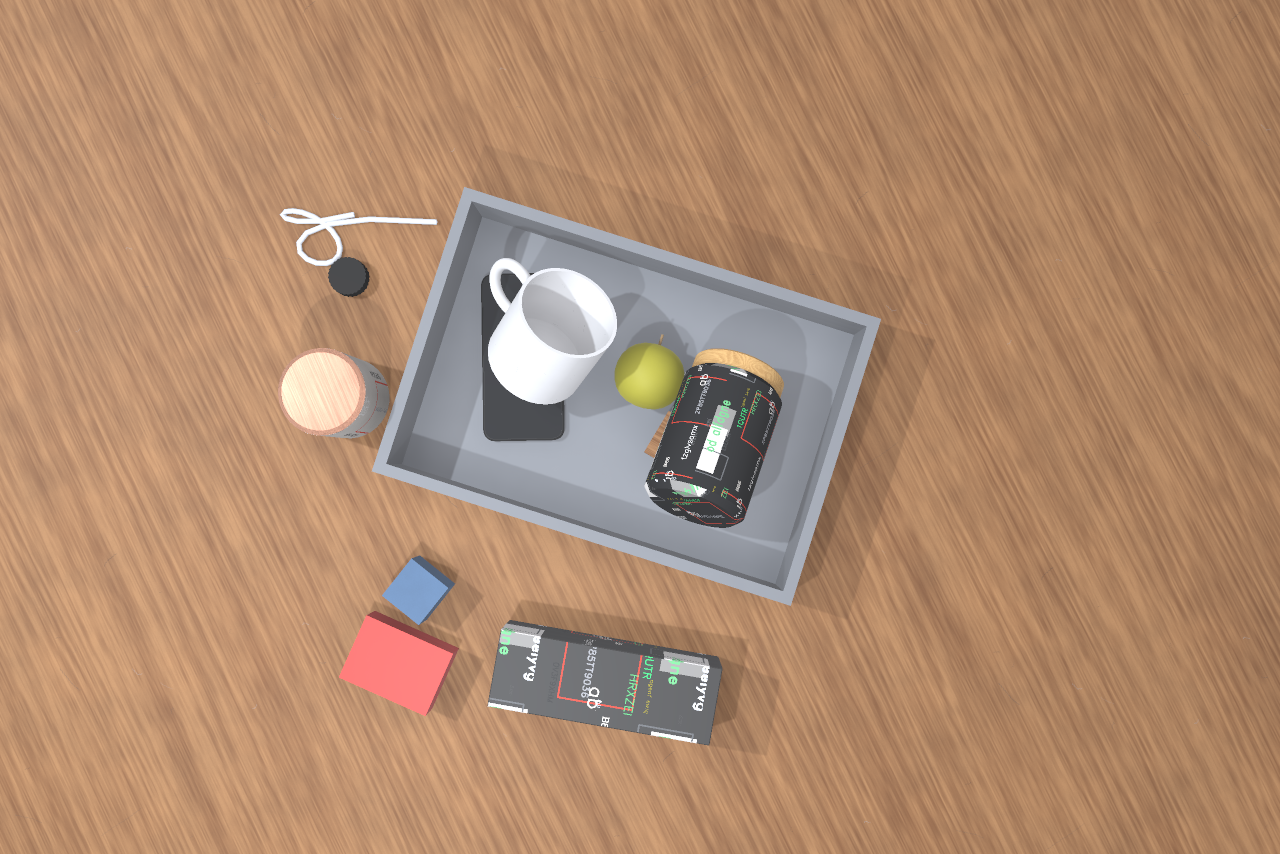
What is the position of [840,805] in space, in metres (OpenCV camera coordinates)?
(0.183, 0.346, 1.192)

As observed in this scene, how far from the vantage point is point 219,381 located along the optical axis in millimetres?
1209

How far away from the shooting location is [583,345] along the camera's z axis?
3.864 feet

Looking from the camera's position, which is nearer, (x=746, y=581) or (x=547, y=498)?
(x=746, y=581)

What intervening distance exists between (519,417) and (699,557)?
20.9cm

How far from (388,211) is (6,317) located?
14.49 inches

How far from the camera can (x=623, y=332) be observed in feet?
3.953

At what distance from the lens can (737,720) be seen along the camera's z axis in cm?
119.6

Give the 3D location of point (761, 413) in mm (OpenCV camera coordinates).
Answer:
(103, -11, 1109)

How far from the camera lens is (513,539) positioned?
1.203 meters

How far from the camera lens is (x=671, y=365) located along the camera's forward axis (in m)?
1.149

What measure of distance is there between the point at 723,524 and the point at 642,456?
0.389 ft

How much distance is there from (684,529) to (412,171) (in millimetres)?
417

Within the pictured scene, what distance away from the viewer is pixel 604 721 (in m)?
1.123

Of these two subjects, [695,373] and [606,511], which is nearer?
[695,373]

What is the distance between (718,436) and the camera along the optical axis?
1089 mm
